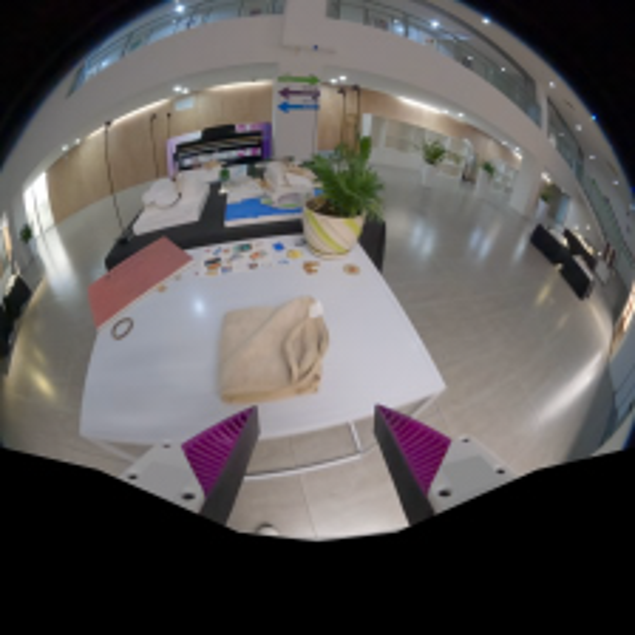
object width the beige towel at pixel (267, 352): 8 inches.
